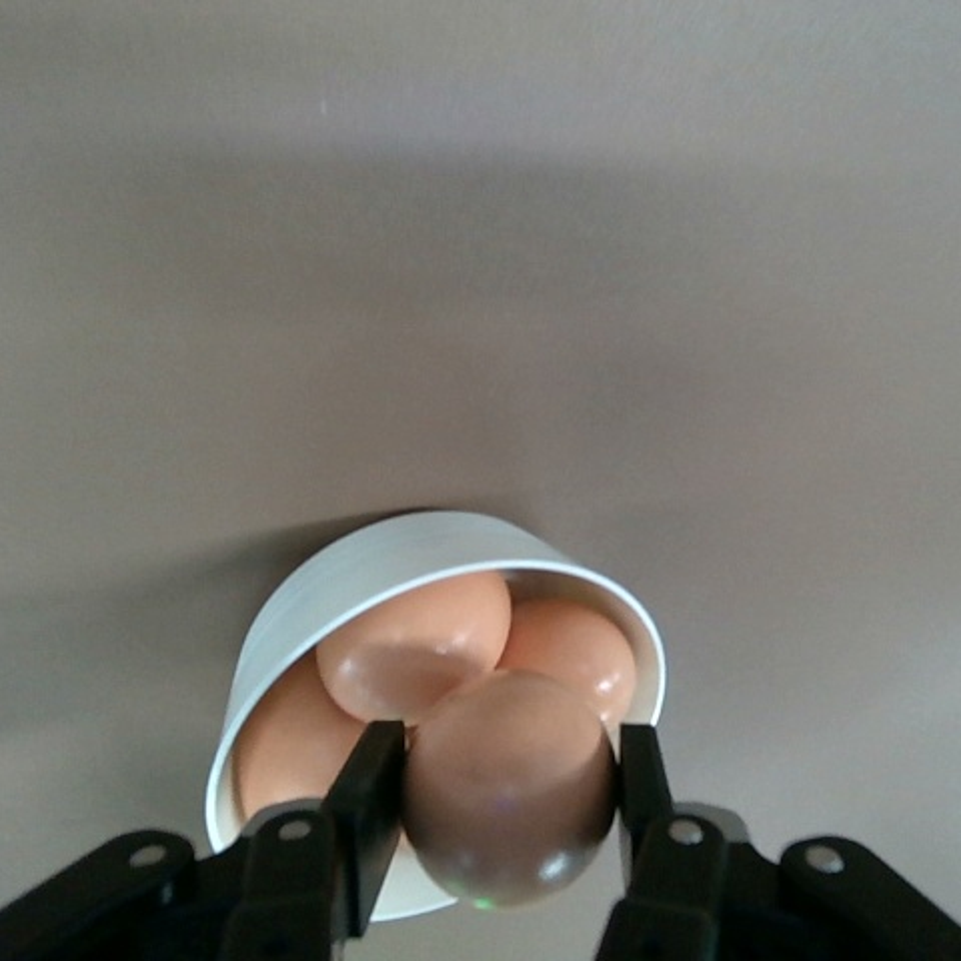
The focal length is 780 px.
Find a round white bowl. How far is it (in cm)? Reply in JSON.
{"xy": [397, 555], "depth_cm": 17.9}
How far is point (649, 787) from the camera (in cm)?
13.0
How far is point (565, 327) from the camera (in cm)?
20.1
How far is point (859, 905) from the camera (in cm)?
9.8
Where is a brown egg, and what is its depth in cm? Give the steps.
Pixel: (509, 769)
Endpoints: (509, 671), (509, 903)
Size in pixels = 903 - 671 = 232 px
True size ~ 4.0 cm
Depth = focal length * true size / size in pixels = 780 * 4.0 / 232 = 13.4 cm
